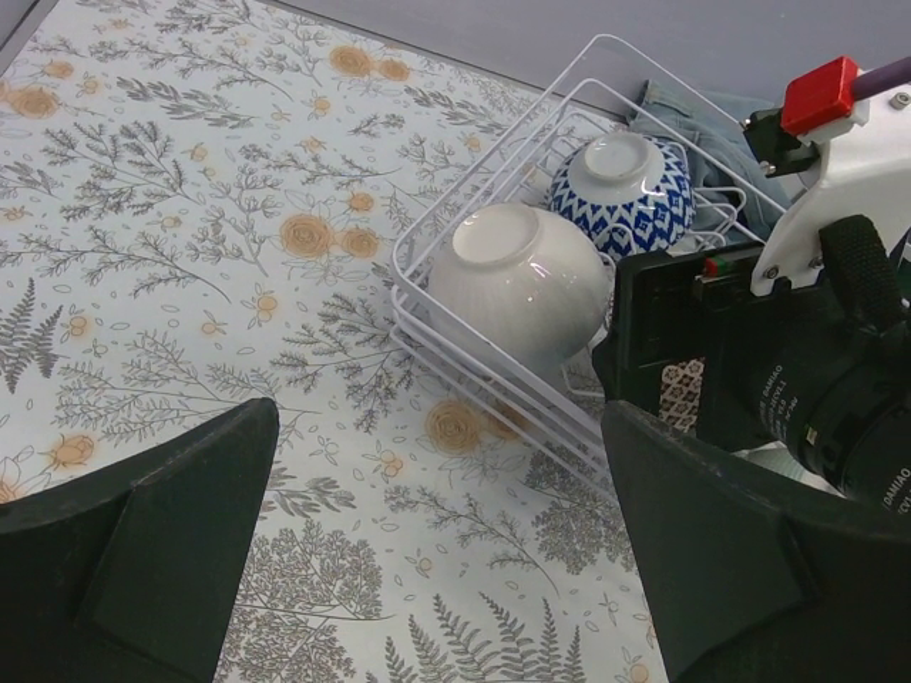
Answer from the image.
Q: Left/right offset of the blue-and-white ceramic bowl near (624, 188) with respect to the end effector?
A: That's 128 mm right.
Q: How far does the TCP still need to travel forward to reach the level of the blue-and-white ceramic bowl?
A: The blue-and-white ceramic bowl: 258 mm.
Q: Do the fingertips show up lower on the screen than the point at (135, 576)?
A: No.
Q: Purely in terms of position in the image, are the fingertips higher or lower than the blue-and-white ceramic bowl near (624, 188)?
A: The fingertips are lower in the image.
